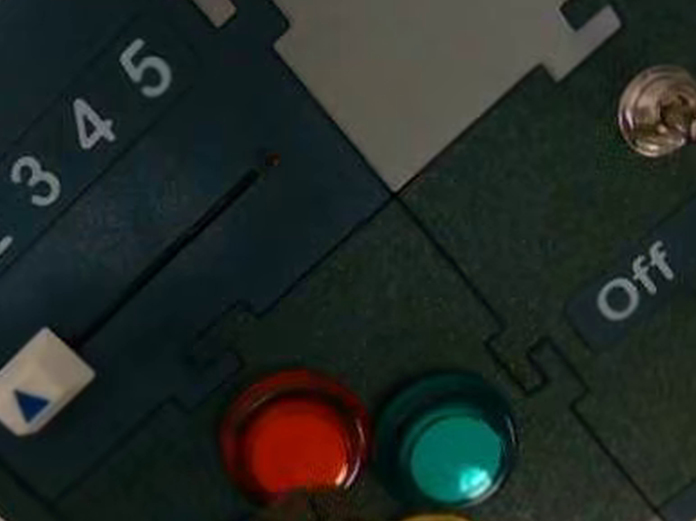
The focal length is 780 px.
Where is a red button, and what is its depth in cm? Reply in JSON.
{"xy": [294, 438], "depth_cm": 16.4}
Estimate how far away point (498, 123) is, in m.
0.153
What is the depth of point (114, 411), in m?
0.167
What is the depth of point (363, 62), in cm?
14.8
